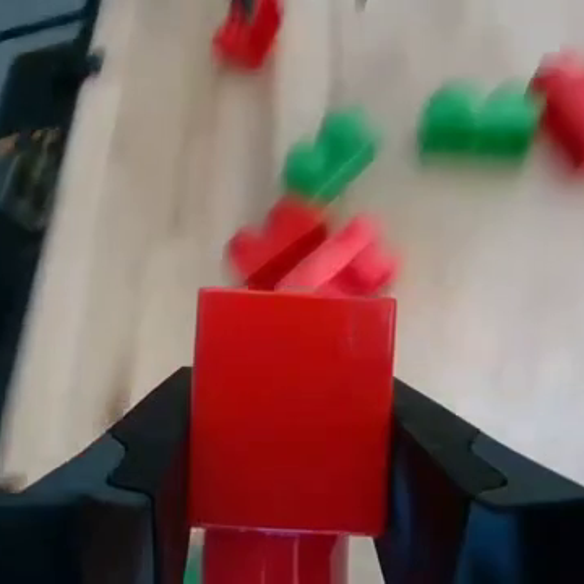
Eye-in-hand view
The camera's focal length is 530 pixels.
Question: In a y-up frame laid over the photo, is the y component of the offset vector from the large green block @ (328, 161) toward the red block @ (292, 404) positive or negative?
Answer: negative

Question: Flicking between left and right images of a stereo camera here, which would appear to jump less: the red block @ (292, 404) or the large green block @ (328, 161)?
Answer: the large green block

